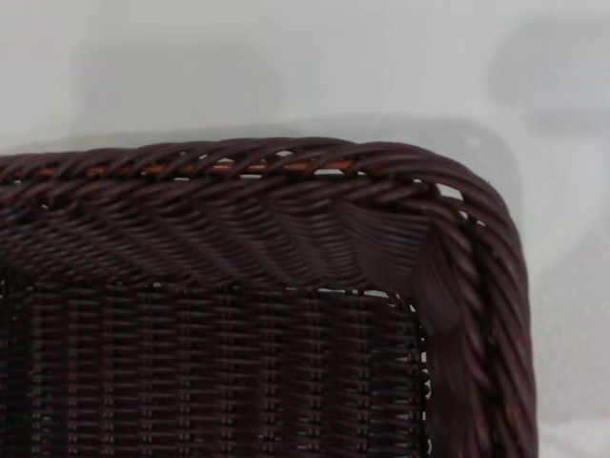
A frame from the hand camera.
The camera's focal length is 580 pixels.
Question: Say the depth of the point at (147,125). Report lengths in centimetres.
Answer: 30.6 cm

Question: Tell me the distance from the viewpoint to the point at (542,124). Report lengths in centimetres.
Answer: 26.5 cm

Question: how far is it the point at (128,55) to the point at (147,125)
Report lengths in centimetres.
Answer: 4.2 cm

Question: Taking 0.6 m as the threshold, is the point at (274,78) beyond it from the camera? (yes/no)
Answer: No

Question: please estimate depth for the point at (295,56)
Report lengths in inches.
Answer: 11.6 in

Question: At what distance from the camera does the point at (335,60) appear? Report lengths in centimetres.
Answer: 28.9 cm

